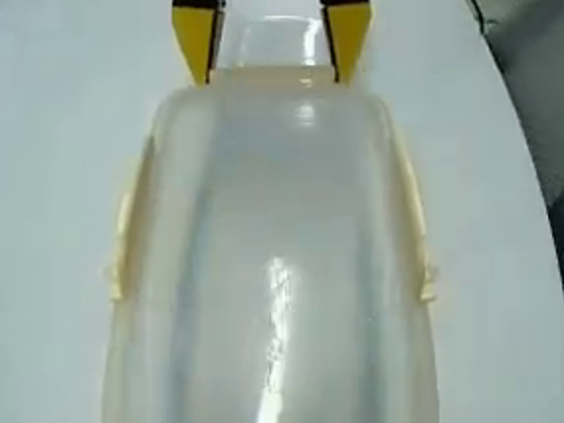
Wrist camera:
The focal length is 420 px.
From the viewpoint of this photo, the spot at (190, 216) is 21.3 cm away.
